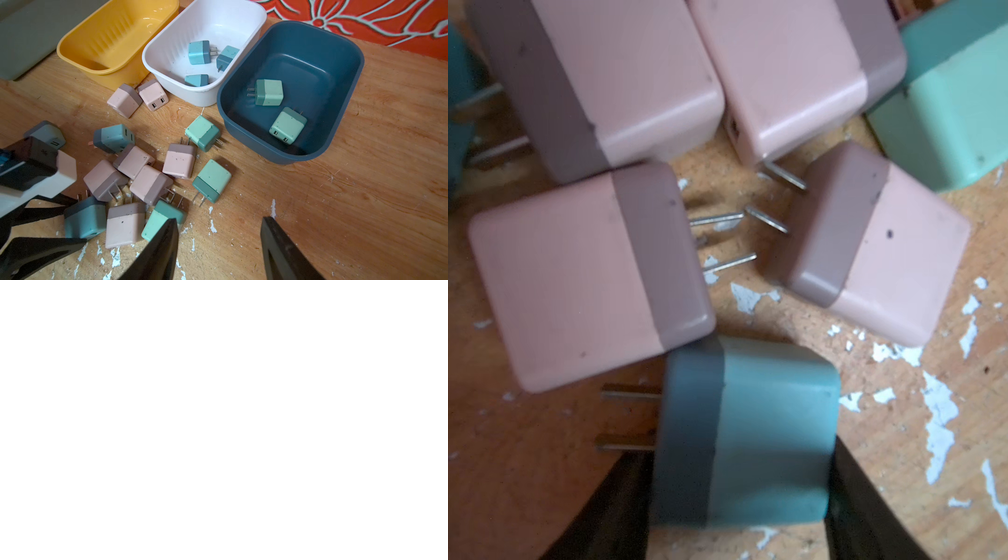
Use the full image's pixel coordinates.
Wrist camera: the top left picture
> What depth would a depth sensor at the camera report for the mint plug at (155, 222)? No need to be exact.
Approximately 20 centimetres.
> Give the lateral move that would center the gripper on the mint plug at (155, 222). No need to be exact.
Left: 8 centimetres.
